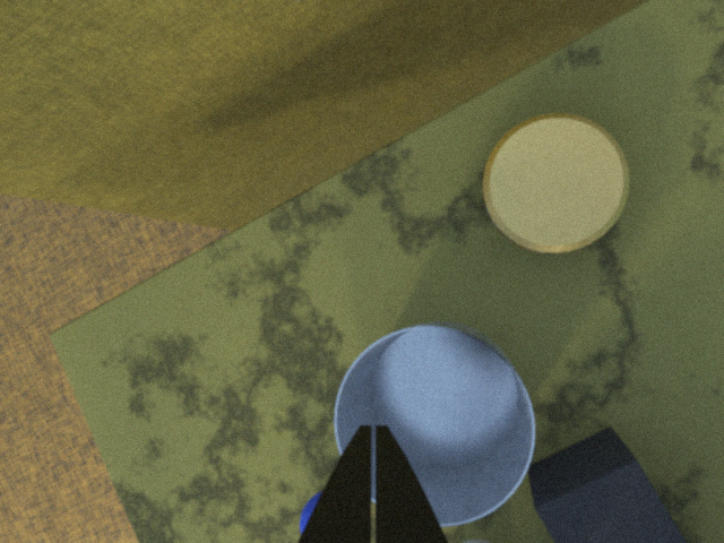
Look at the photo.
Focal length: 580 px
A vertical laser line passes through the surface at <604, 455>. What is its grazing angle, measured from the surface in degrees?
~0 degrees
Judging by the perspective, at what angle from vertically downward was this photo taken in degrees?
~12 degrees
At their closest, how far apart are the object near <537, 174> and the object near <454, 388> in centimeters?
~6.0 cm
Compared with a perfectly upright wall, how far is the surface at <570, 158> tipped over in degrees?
~90 degrees
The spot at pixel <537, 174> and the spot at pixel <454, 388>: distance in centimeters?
~15.0 cm
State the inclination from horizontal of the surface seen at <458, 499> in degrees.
~87 degrees
